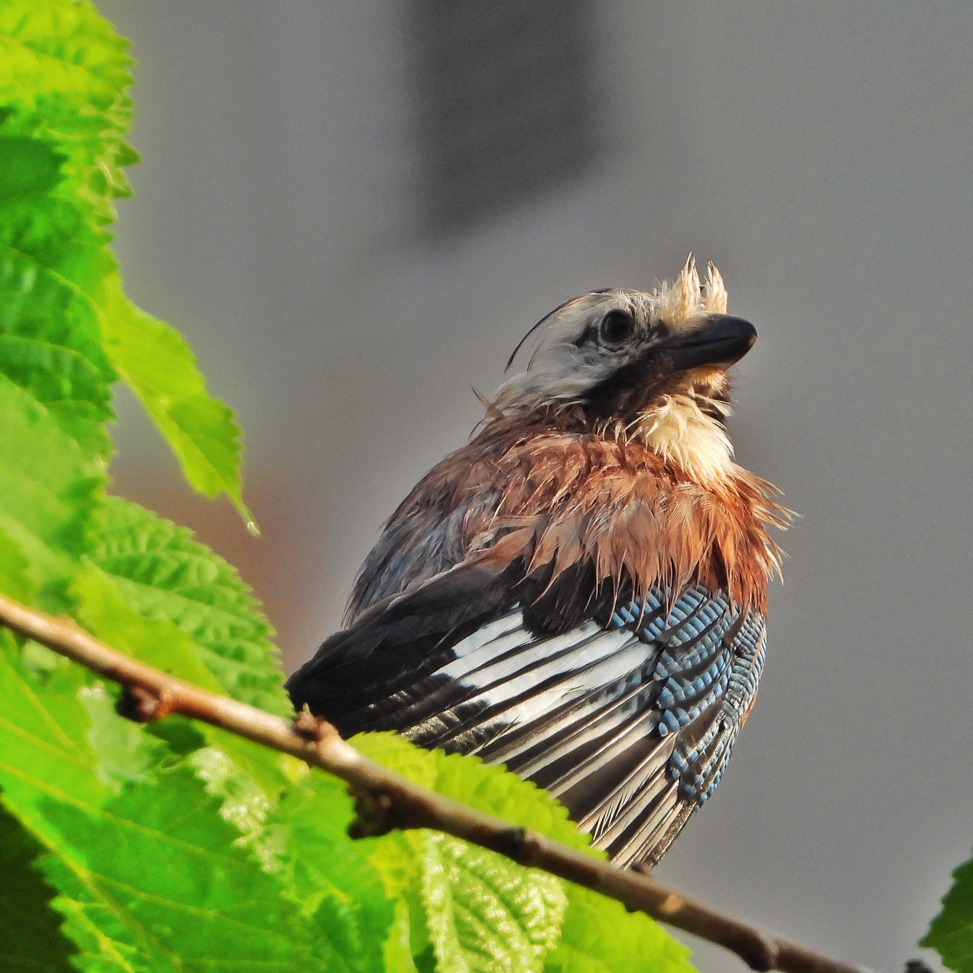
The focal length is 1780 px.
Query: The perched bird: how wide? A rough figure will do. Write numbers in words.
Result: eleven centimetres
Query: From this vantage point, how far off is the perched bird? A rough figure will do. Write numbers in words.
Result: fifty centimetres
